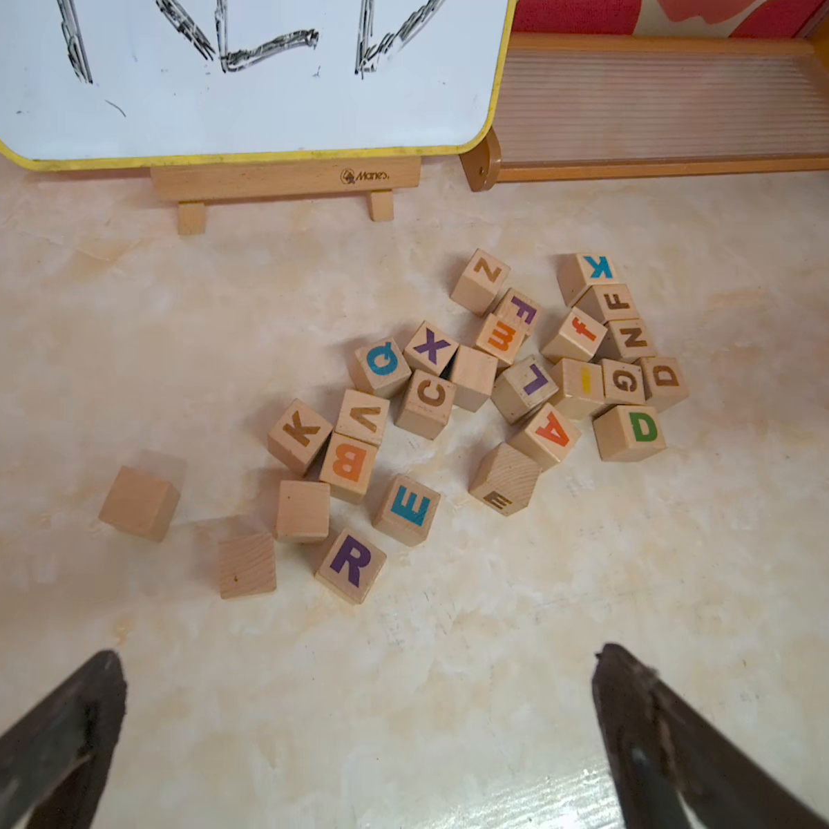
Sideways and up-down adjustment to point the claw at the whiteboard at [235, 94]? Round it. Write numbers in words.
Left eight centimetres and up twelve centimetres.
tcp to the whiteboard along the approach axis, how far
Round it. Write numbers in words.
Thirty centimetres.
